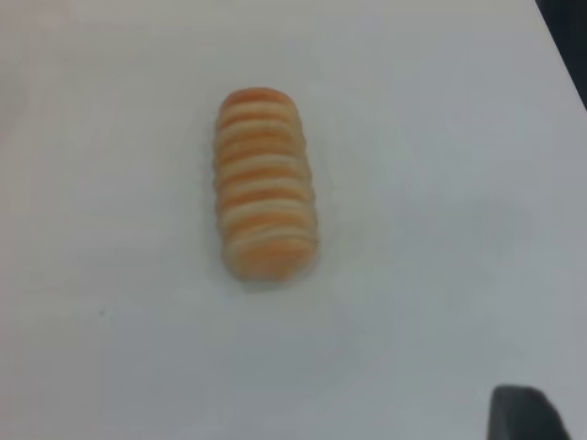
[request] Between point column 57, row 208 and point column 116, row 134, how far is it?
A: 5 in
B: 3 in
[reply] B
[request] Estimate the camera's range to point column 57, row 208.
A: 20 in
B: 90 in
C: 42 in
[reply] A
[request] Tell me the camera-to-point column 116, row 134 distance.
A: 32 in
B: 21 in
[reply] B
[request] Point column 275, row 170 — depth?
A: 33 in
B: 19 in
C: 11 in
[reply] B
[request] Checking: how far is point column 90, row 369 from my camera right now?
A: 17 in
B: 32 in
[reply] A
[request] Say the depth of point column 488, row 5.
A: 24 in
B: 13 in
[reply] A
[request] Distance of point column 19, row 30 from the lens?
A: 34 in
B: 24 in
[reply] B
